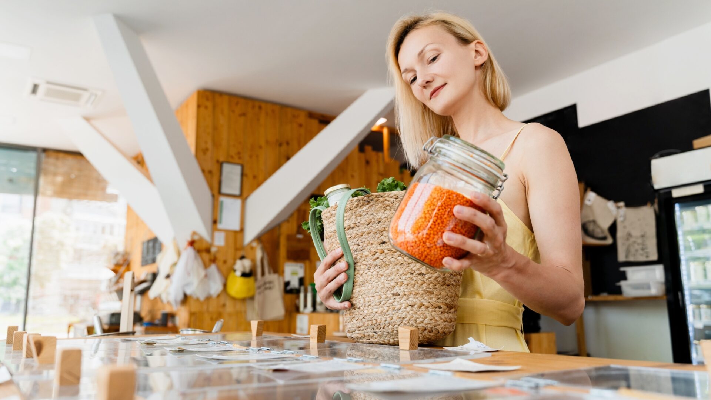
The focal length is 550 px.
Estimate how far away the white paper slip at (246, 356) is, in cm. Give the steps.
Endpoints: (199, 356), (293, 356)
Physical size ≈ 11.1 cm
Apparent size = 293 - 199 = 94 px
Distance = focal length × physical size / apparent size = 550 × 11.1 / 94 = 64.9 cm
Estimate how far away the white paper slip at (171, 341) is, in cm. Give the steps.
Endpoints: (142, 340), (210, 340)
Physical size ≈ 11.1 cm
Apparent size = 210 - 142 = 68 px
Distance = focal length × physical size / apparent size = 550 × 11.1 / 68 = 89.8 cm
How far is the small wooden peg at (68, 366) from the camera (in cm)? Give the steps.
Endpoints: (68, 348), (68, 385)
Physical size ≈ 3.1 cm
Apparent size = 385 - 348 = 37 px
Distance = focal length × physical size / apparent size = 550 × 3.1 / 37 = 46.1 cm
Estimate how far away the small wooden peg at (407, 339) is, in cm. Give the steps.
Endpoints: (408, 326), (408, 350)
Physical size ≈ 3.4 cm
Apparent size = 350 - 326 = 24 px
Distance = focal length × physical size / apparent size = 550 × 3.4 / 24 = 77.9 cm
